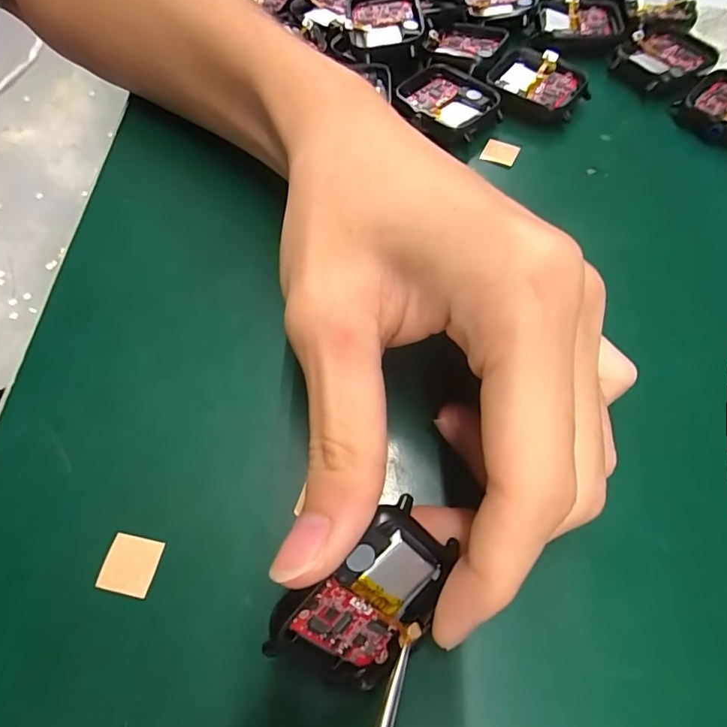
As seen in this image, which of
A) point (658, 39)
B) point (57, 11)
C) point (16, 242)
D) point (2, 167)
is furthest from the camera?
point (2, 167)

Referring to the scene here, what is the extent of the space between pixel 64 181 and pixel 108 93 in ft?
1.356

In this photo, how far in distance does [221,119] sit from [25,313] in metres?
1.144

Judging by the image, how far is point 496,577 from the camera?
10.1 centimetres

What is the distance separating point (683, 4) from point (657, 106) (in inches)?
3.23

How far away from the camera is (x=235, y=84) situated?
0.526ft

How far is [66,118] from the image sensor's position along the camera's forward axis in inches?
53.19

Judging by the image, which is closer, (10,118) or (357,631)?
(357,631)

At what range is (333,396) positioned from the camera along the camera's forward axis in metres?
0.108

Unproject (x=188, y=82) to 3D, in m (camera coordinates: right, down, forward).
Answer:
(-0.069, -0.109, 0.181)

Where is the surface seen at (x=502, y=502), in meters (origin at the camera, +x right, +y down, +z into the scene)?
(0.030, 0.030, 0.097)

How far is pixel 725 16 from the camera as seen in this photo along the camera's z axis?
0.268 meters

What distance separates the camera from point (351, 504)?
100mm

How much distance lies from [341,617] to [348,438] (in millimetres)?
45

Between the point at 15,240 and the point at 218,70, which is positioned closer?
the point at 218,70

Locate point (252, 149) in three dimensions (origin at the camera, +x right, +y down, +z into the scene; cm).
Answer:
(-4.4, -8.3, 18.0)

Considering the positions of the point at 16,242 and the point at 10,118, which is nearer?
the point at 16,242

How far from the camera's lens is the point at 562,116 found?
0.714ft

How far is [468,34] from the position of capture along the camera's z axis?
0.246m

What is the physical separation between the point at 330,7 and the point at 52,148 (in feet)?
4.711

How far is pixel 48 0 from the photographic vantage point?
0.686ft

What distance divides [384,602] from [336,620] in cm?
1.3

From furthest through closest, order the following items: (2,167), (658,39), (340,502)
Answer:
1. (2,167)
2. (658,39)
3. (340,502)
